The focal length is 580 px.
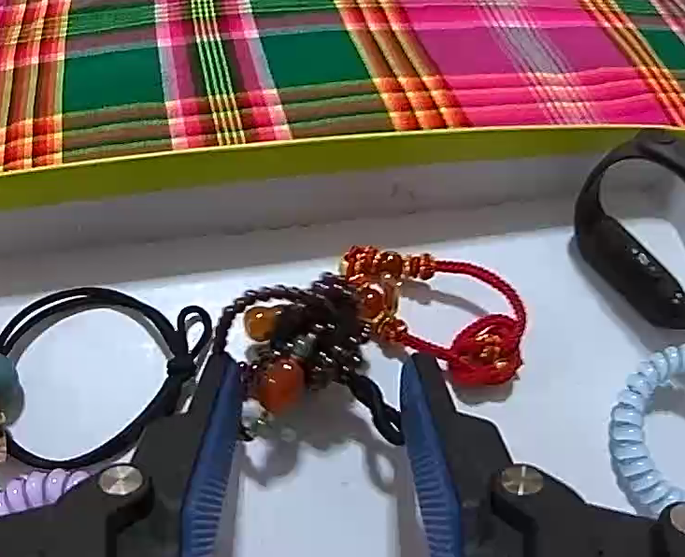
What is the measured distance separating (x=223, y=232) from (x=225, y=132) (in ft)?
0.15

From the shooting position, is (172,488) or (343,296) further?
(343,296)

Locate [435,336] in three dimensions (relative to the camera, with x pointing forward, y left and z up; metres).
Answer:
(0.157, -0.026, -0.016)

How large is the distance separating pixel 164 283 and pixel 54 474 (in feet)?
0.19

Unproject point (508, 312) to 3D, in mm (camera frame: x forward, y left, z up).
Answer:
(164, -49, -11)

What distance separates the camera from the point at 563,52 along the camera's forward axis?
0.24 metres

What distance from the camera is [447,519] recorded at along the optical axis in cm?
7.9

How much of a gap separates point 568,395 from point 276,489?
0.09m

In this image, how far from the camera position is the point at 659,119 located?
0.755ft

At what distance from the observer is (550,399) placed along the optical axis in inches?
6.04

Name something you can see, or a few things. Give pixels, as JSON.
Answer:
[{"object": "red knotted cord bracelet", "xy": [477, 337]}, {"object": "lilac coil tie", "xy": [28, 492]}]

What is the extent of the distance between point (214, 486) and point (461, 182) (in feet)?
0.38

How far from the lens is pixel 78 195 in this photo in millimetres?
133

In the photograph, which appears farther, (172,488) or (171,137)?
(171,137)

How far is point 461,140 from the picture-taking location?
15.6 centimetres

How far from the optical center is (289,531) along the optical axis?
125 mm

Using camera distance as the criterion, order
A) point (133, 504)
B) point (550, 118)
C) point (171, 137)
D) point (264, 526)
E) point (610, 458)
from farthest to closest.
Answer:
point (550, 118)
point (171, 137)
point (610, 458)
point (264, 526)
point (133, 504)

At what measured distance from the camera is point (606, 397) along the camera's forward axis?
0.16m
